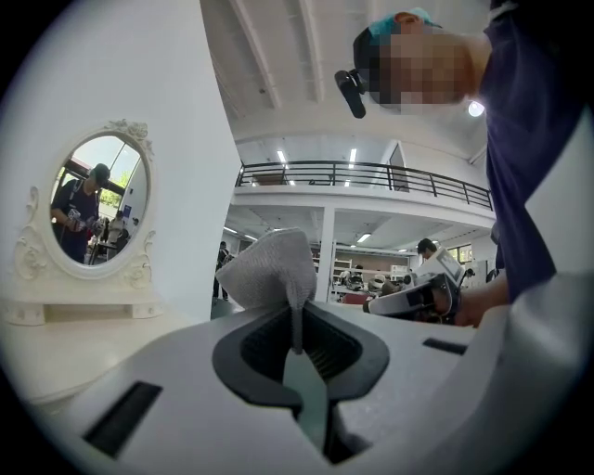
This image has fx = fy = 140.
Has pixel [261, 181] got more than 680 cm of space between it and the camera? No
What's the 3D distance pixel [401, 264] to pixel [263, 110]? About 760 cm
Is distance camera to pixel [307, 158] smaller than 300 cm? No
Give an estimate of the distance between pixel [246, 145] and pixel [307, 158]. About 227 cm
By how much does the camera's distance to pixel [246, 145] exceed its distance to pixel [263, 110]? About 88 cm
